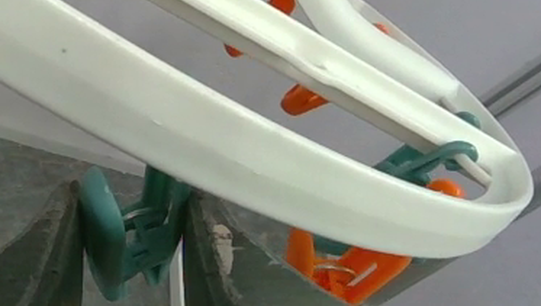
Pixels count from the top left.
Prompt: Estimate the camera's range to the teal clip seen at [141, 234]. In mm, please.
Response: 130 millimeters

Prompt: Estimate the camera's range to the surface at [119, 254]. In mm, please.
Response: 130 millimeters

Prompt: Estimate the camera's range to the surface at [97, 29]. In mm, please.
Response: 85 millimeters

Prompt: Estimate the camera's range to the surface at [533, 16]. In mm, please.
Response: 813 millimeters

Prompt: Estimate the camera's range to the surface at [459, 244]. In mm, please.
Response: 157 millimeters

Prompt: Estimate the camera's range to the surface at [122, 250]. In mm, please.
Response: 130 millimeters

